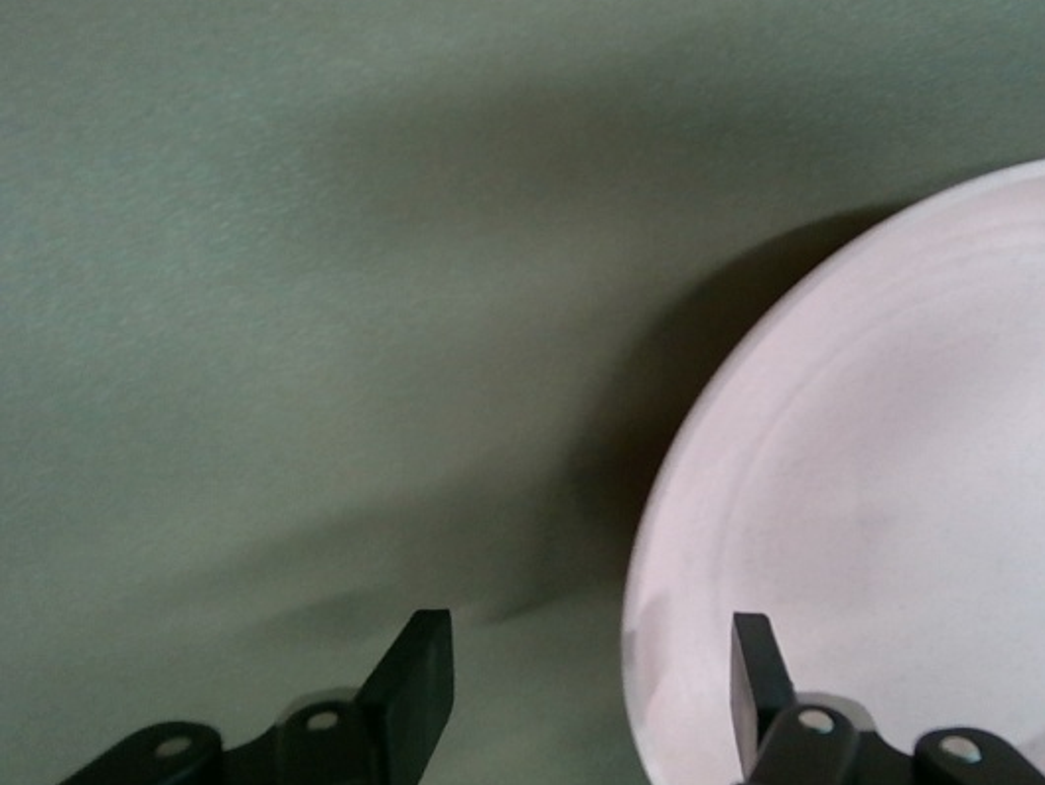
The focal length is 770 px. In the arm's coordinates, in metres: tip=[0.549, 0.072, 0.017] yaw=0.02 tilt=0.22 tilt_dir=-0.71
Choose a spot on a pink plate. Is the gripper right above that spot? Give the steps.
Pink plate: pixel (975, 460)
Where the gripper would land: (582, 638)
Error right in the picture ≈ 0.095 m
Error up in the picture ≈ 0.038 m
Picture right, in the arm's axes = (cos(yaw), sin(yaw)) = (cos(0.02), sin(0.02)) = (1.000, 0.020)
Picture up, in the arm's axes = (-sin(yaw), cos(yaw)) = (-0.020, 1.000)
Move = error right * picture right + error up * picture up = 0.095 * (1.000, 0.020) + 0.038 * (-0.020, 1.000) = (0.094, 0.040) m
Goal = tip + move = (0.549, 0.072) + (0.094, 0.040) = (0.643, 0.112) m
Length of the move = sqrt(0.094^2 + 0.040^2) = 0.102 m
Lined up (within 0.02 m)? 0.102 >= 0.02, so no
